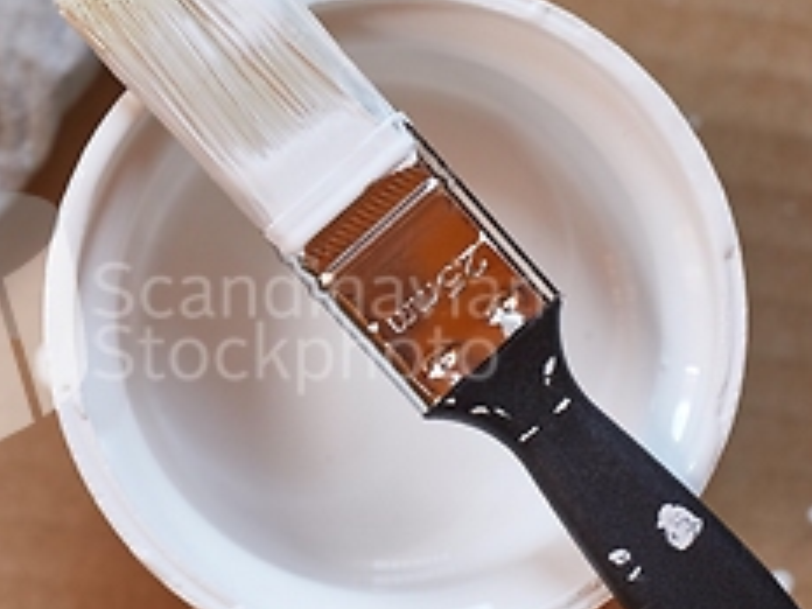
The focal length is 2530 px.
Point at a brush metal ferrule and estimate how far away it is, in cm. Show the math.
Pixel: (425, 278)
Endpoints: (351, 204), (495, 351)
Span in the image = √((495 - 351)² + (351 - 204)²) = 206 px
Real span ≈ 3.0 cm
Distance from the camera = focal length · real span / span in the image = 2530 · 3.0 / 206 = 36.8 cm
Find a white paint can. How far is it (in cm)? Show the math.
Pixel: (330, 432)
Endpoints: (127, 544), (680, 117)
Span in the image = √((680 - 127)² + (544 - 117)²) = 699 px
Real span ≈ 11.3 cm
Distance from the camera = focal length · real span / span in the image = 2530 · 11.3 / 699 = 40.9 cm
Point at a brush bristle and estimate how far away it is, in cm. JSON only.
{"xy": [232, 61], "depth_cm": 37.7}
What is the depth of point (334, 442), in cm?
43.0
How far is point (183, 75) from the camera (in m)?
0.378
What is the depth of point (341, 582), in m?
0.406
